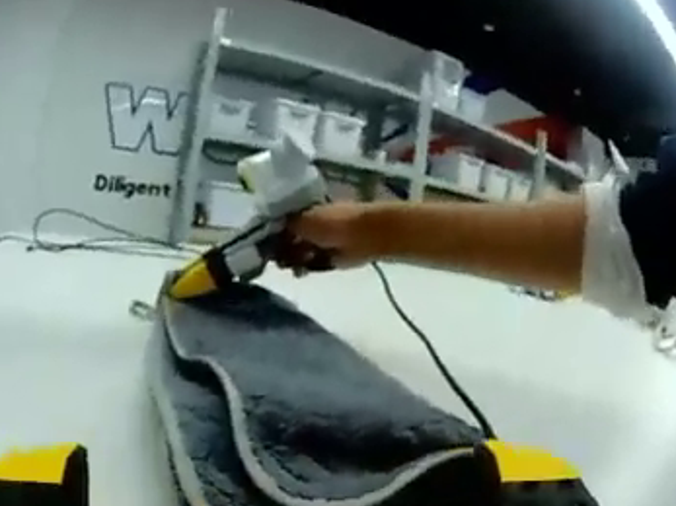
1. At what distance from the camera does point (80, 419) appear? Answer in m. Reply in plain English.
The range from the camera to point (80, 419) is 0.20 m.
2. Which is the closer of the two, point (599, 267) or point (94, 104)? Reply in plain English.
Of point (599, 267) and point (94, 104), nearest the camera position is point (599, 267).
3. How far are point (182, 207) and point (123, 16) from each other? Answer in m. Reply in plain English.
A string stretched from point (182, 207) to point (123, 16) would measure 1.59 m.
4. point (532, 347) or point (104, 109) nearer to camera
Reply in plain English.
Of point (532, 347) and point (104, 109), the one in front from the camera's view is point (532, 347).
5. Roughly how far is point (599, 267) from point (532, 347) in the actual scene? Answer in m. Reply in plain English.
A string stretched from point (599, 267) to point (532, 347) would measure 0.30 m.
6. Checking: how far is point (104, 109) from point (80, 419)? Answer in m. Reply in plain English.
Point (104, 109) and point (80, 419) sit about 2.87 m from each other.
7. For this image, determine the depth of point (123, 16). Answer in m. Reply in plain English.
The camera sees point (123, 16) at a depth of 2.38 m.
